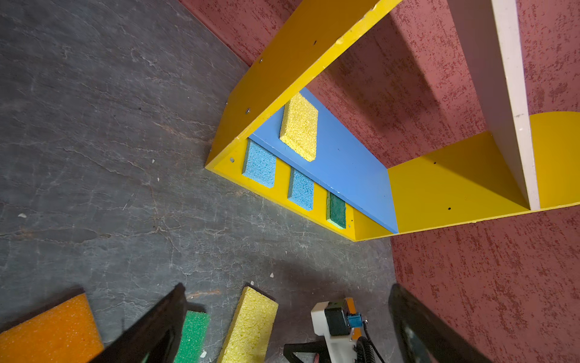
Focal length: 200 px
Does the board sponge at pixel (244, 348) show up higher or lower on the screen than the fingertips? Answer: lower
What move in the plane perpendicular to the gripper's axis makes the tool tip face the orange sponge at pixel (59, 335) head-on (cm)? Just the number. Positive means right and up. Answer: -22.6, -13.2
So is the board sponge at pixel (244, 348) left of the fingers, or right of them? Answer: left
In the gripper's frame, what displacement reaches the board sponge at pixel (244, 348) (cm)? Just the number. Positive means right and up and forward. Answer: -6.6, -27.9, 11.7
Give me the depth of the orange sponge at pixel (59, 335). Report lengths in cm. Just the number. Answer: 20.2
